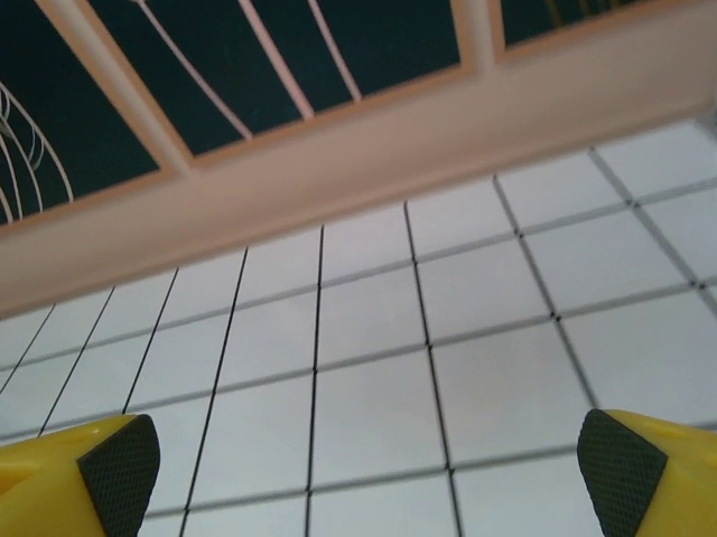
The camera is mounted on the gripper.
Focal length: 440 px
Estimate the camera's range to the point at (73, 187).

around 20.8 inches

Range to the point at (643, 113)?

around 18.8 inches

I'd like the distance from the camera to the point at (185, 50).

around 16.8 inches

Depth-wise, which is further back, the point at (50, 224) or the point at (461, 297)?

the point at (50, 224)

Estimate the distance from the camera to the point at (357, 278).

around 17.5 inches

